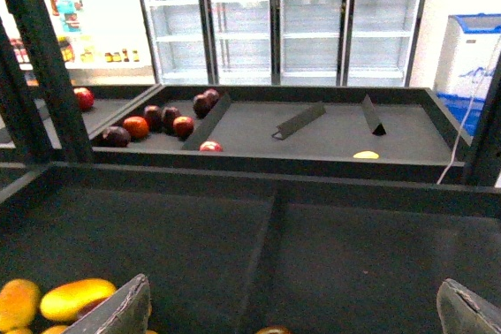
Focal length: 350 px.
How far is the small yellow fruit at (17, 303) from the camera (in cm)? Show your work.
Actual span ≈ 9.8 cm
Endpoints: (0, 331), (31, 282)
Span in pixels = √((31 − 0)² + (331 − 282)²) = 58 px
Distance from the camera = focal length × actual span / span in pixels = 350 × 9.8 / 58 = 59.1 cm
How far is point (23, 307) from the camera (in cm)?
58.0
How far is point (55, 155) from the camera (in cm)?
105.2
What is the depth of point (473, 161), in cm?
82.5
